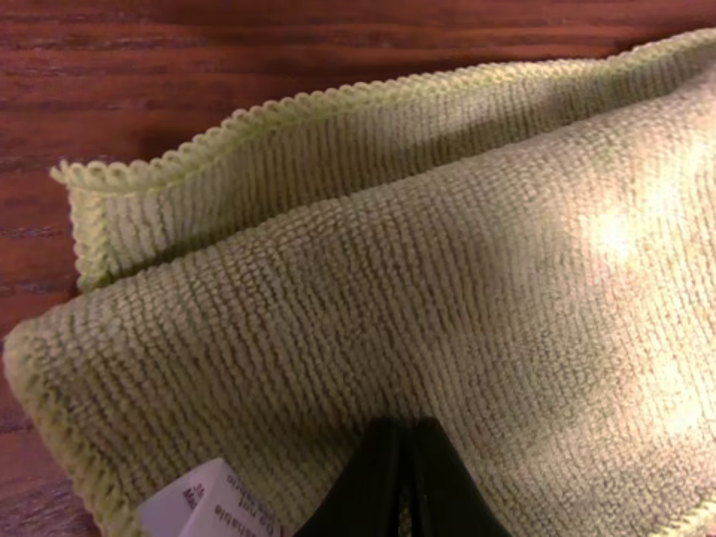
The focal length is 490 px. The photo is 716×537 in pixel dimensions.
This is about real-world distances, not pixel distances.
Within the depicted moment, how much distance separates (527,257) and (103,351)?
81 mm

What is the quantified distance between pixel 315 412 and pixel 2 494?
0.054 m

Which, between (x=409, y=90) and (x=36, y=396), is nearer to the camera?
(x=36, y=396)

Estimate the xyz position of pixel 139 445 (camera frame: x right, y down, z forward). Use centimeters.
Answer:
(-3.8, 3.1, 8.7)

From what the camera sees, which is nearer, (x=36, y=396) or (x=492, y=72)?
(x=36, y=396)

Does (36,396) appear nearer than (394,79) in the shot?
Yes

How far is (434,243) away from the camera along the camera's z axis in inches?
3.75

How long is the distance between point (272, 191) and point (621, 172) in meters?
0.077

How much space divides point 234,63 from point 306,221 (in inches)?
1.48

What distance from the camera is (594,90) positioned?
0.115m

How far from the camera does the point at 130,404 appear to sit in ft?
0.283

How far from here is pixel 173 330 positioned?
87mm

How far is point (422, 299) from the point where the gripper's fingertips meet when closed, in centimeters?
2.8

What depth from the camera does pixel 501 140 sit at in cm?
11.1

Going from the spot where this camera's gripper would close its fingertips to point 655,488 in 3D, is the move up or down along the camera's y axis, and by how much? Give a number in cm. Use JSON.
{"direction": "down", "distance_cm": 1.8}

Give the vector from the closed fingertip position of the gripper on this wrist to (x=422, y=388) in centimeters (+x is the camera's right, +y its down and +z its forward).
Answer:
(0.5, -1.0, 0.1)

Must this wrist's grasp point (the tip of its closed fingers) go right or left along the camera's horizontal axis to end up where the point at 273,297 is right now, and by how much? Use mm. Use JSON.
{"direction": "left", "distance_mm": 23}

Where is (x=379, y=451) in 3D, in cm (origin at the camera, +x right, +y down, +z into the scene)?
(0.4, 2.9, 7.7)

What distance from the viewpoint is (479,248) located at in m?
0.097

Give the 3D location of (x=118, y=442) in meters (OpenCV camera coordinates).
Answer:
(-0.041, 0.030, 0.087)

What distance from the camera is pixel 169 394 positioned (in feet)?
0.288

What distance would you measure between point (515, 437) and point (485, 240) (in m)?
0.042

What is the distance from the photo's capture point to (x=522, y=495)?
3.94 inches

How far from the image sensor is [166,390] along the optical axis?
87 mm

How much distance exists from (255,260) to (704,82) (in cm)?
11.9
